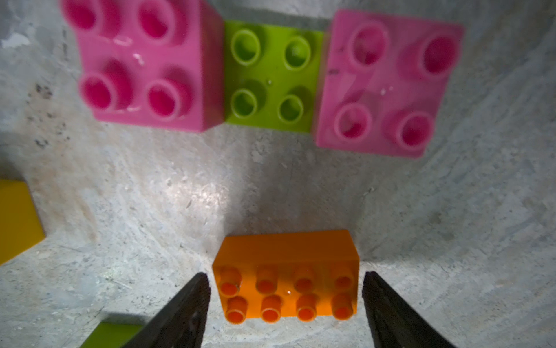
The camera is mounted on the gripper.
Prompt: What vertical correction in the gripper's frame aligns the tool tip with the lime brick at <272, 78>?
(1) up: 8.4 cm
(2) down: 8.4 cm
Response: 1

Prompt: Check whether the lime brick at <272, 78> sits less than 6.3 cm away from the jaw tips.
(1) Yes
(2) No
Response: 2

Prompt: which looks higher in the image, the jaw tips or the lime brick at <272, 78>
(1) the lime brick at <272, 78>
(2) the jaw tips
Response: 1

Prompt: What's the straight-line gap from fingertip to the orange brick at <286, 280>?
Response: 1.0 cm

